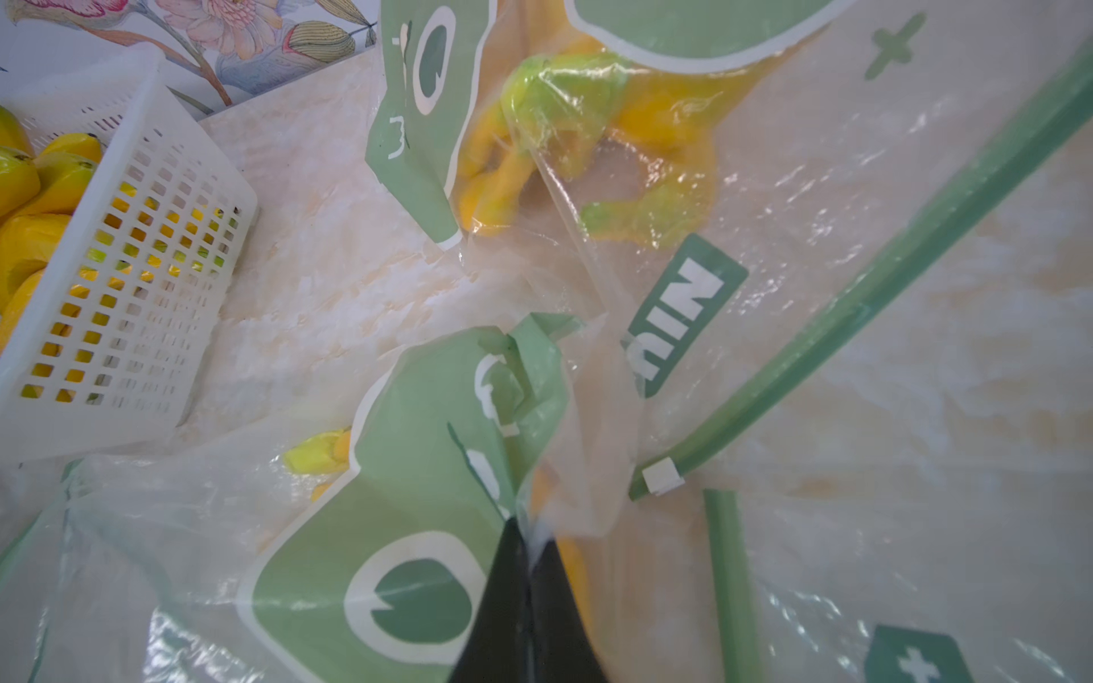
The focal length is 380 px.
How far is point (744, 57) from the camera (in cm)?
11.1
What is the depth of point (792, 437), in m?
0.16
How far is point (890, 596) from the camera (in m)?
0.14
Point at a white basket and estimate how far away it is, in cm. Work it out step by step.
Location: (100, 359)
Edges: (126, 443), (131, 47)
Apparent size = sqrt((131 - 126)^2 + (443 - 47)^2) = 396 px
True size: about 24.1 cm
Distance from the camera = focal length * true size / apparent size = 380 * 24.1 / 396 = 23.1 cm
